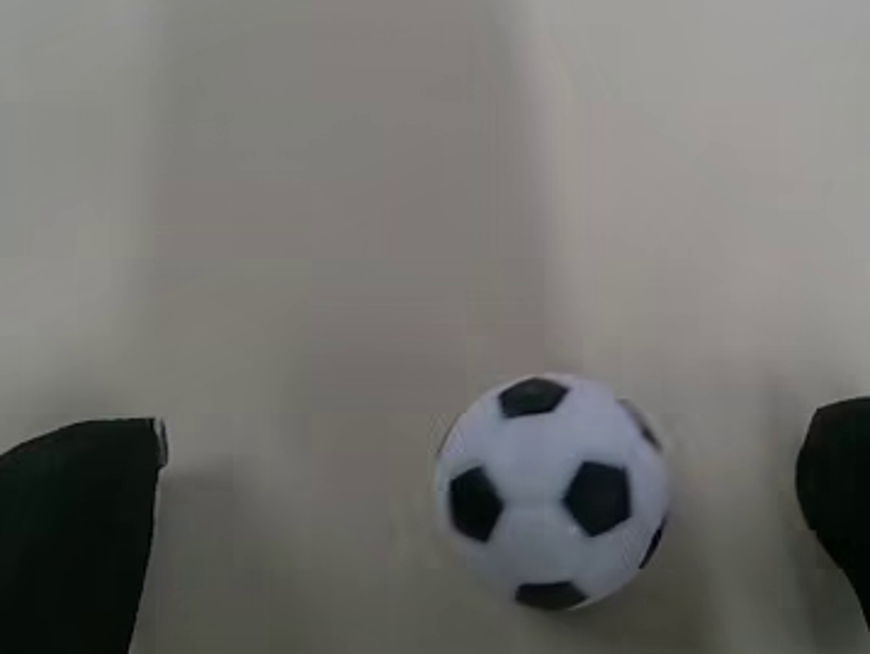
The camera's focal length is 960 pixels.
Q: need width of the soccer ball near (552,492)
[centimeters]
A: roughly 2 cm
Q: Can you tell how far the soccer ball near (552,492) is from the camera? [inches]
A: The soccer ball near (552,492) sits about 3 in away.
